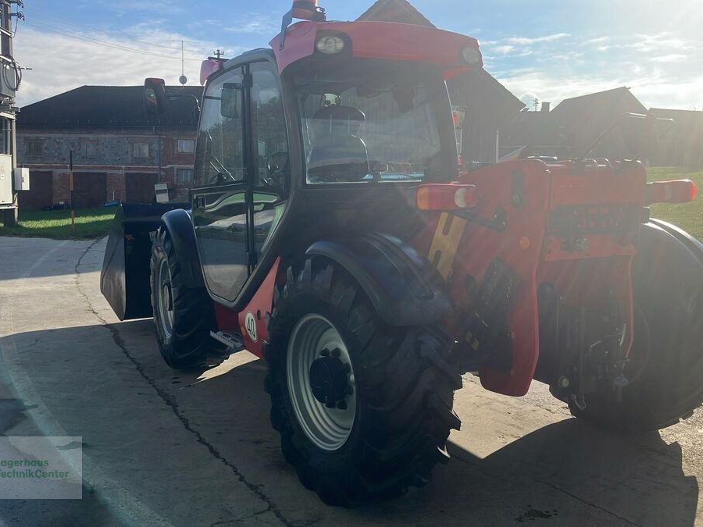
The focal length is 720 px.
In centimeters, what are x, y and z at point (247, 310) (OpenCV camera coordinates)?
(-67, 30, 460)

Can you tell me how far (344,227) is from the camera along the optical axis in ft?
12.8

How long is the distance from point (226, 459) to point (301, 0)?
2613 millimetres

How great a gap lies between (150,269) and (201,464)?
10.3 feet

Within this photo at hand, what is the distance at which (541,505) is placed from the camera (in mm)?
3491

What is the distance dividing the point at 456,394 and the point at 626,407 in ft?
4.65

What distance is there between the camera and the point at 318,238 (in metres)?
4.09

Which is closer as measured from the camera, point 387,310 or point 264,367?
point 387,310

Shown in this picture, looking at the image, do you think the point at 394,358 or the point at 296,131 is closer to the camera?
the point at 394,358

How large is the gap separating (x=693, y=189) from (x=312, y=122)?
6.79 feet

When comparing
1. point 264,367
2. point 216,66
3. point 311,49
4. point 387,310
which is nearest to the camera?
point 387,310

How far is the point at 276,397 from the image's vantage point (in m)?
3.84

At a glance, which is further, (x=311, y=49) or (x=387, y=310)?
(x=311, y=49)

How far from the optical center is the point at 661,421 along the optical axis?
4131 millimetres

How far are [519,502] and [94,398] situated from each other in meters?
3.20

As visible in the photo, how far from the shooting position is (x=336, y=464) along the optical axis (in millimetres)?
3381

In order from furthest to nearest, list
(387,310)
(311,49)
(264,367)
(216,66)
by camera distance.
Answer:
(264,367)
(216,66)
(311,49)
(387,310)

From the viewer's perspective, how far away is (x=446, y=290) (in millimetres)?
3423

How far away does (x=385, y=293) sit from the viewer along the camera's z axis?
313 cm

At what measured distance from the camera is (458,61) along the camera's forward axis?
4.14 meters

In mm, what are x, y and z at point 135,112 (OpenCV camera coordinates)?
(-14824, -10408, 49569)

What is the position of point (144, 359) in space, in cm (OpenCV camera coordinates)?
(-184, 86, 642)

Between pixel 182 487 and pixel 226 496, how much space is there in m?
0.27
